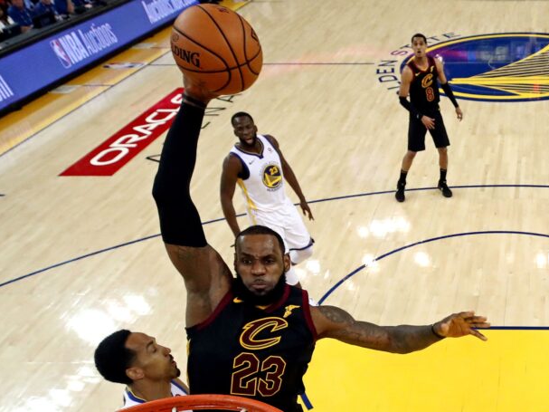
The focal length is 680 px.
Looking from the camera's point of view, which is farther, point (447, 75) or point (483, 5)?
point (483, 5)

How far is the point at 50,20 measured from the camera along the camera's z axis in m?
13.0

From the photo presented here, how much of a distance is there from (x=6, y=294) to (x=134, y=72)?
25.2ft

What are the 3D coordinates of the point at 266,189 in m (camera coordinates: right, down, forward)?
(-0.07, -0.13, 5.62)

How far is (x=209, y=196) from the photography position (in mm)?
8221

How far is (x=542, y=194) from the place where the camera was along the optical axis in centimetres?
737

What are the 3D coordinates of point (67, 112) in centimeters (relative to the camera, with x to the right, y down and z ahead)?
(-358, -161, 1170)

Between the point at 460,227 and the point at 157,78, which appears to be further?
the point at 157,78

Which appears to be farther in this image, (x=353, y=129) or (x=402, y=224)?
(x=353, y=129)

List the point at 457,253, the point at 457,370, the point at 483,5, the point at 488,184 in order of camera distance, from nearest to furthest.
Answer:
the point at 457,370, the point at 457,253, the point at 488,184, the point at 483,5

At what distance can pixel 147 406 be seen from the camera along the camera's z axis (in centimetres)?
249

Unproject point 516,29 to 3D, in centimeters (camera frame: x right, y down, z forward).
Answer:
(490, -357, 1376)

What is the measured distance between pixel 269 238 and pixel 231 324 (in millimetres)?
368

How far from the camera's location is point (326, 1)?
17854 millimetres

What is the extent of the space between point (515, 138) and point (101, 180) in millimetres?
5496

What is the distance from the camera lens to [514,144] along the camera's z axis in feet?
28.6

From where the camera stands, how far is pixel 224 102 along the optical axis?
11510mm

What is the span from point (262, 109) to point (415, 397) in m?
6.88

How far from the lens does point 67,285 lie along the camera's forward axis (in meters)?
6.75

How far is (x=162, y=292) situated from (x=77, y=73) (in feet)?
27.5

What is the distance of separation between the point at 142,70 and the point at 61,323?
8.44m

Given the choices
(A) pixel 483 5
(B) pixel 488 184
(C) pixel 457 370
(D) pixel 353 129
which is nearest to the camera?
(C) pixel 457 370

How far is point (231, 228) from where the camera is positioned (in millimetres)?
5599
